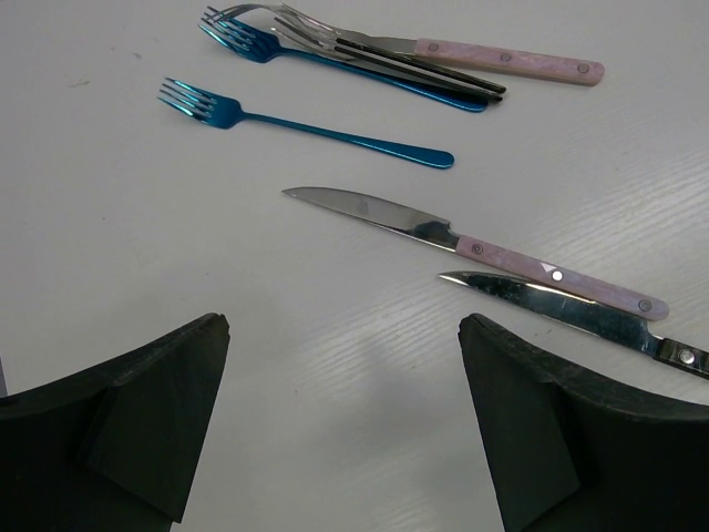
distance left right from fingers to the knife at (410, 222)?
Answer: 3.9 centimetres right, approximately.
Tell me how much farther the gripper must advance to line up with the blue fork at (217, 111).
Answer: Something like 20.5 centimetres.
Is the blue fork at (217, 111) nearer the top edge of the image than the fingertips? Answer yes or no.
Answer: Yes.
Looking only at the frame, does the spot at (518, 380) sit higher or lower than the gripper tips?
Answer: In the frame, the spot at (518, 380) appears lower than the gripper tips.
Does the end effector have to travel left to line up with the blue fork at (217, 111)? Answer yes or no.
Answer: yes
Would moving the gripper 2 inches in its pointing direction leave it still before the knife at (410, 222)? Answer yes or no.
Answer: yes
